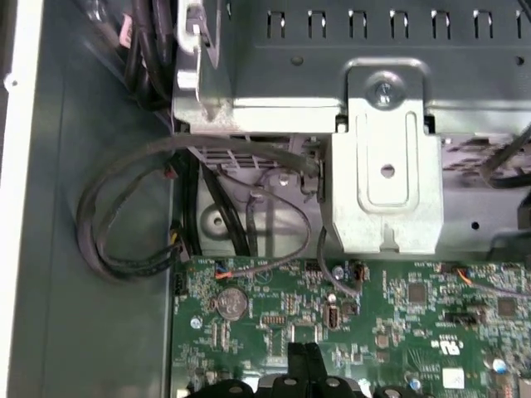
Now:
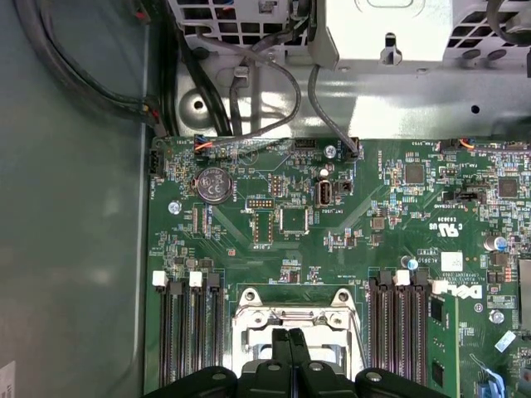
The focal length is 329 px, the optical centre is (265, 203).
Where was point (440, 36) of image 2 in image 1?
[434, 231]
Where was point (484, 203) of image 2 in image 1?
[484, 323]
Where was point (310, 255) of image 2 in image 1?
hidden
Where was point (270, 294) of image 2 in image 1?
out of view
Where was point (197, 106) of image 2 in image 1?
[216, 222]
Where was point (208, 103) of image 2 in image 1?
[227, 221]
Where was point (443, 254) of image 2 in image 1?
[445, 370]
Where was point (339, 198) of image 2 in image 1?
[346, 316]
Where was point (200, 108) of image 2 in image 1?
[219, 223]
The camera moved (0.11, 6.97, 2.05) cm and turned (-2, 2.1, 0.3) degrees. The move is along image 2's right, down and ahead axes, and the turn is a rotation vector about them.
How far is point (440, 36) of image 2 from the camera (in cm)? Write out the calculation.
Same point in image 1: (434, 231)
Lens distortion: small
Corrected for the turn = (434, 231) rotated by (2, -2.1, -0.3) degrees = (419, 218)
Shift in y = 218 - 36 = 182 px
Pixels from centre = 218 - 203 = 15 px
Depth = (focal length * move down - pixels from centre * move ahead) / shift = (329 * 6.97 - 15 * 2.05) / 182 = (2293.13 - 30.75) / 182 = 2262.38 / 182 = 12.4 cm
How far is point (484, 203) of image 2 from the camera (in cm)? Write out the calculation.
Same point in image 1: (484, 323)
Lens distortion: small
Corrected for the turn = (484, 323) rotated by (2, -2.1, -0.3) degrees = (465, 306)
Shift in y = 306 - 203 = 103 px
Pixels from centre = 306 - 203 = 103 px
Depth = (focal length * move down - pixels from centre * move ahead) / shift = (329 * 6.97 - 103 * 2.05) / 103 = (2293.13 - 211.15) / 103 = 2081.98 / 103 = 20.2 cm
